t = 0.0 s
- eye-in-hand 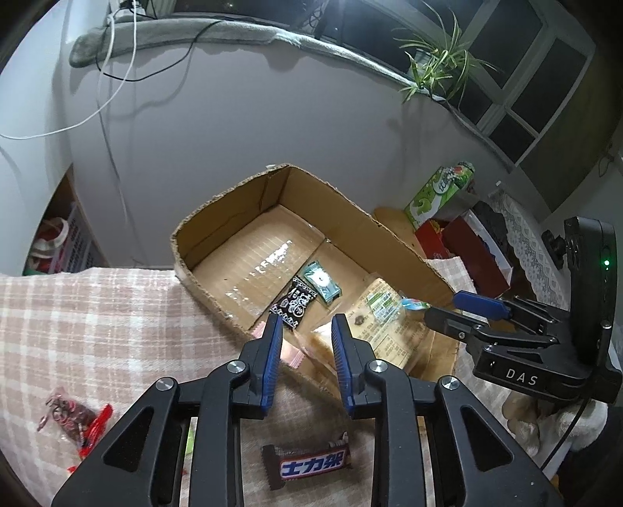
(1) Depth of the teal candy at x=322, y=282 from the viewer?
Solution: 247 millimetres
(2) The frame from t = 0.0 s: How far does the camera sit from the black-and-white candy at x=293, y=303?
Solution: 216 millimetres
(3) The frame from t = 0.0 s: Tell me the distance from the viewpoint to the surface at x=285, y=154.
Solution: 557 millimetres
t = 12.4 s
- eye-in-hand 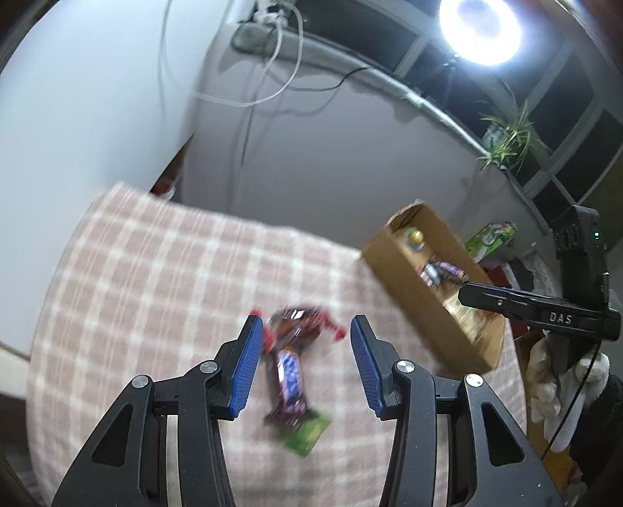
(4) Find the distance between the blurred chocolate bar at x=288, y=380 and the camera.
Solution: 181 millimetres
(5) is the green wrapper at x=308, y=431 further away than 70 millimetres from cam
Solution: yes
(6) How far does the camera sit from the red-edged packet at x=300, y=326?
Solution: 196 millimetres
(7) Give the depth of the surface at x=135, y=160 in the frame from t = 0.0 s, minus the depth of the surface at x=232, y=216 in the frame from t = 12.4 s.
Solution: -370 millimetres
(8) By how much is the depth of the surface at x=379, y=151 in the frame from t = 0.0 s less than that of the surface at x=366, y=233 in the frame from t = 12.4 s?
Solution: 249 millimetres
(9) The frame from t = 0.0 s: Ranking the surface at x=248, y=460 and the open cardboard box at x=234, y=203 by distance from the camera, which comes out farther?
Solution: the open cardboard box at x=234, y=203
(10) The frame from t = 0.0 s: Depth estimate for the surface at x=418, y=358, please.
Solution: 211 millimetres
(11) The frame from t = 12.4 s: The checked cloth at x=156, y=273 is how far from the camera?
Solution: 198 millimetres
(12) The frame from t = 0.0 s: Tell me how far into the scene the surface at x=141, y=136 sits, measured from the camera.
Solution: 388 millimetres
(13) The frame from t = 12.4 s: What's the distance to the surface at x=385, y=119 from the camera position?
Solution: 515 millimetres
